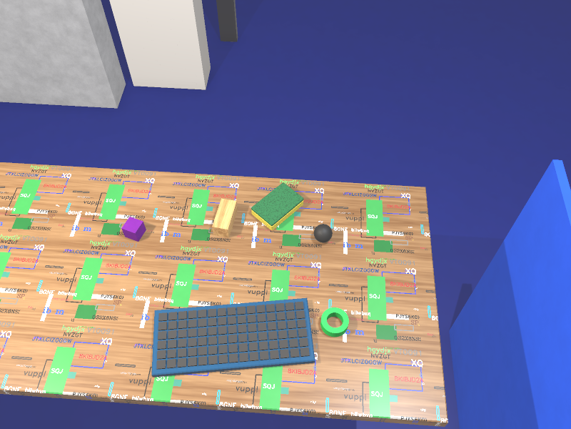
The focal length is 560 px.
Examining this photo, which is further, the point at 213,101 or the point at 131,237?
the point at 213,101

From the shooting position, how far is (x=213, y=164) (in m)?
2.366

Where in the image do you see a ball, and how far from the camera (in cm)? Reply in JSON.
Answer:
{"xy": [322, 233], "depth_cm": 116.5}

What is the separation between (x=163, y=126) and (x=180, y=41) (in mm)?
380

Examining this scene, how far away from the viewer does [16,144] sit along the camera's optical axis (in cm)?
242.6

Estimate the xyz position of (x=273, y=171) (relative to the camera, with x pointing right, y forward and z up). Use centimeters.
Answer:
(-5.0, 234.5, 17.9)

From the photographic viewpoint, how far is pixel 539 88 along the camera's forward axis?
2.652 m

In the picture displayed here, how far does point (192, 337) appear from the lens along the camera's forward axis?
105.4cm

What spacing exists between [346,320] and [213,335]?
0.844 ft

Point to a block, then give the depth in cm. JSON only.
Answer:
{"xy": [225, 218], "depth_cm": 119.1}

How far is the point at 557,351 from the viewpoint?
1123mm

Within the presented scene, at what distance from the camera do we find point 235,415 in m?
1.766

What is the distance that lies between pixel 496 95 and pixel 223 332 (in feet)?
6.812

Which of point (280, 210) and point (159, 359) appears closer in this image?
point (159, 359)

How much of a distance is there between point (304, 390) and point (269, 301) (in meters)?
0.184

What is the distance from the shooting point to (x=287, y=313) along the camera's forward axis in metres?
1.080

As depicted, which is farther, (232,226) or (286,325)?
(232,226)

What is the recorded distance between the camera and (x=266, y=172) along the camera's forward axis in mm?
2343

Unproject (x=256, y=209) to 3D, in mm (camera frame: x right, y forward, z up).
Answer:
(-63, 1214, 10)
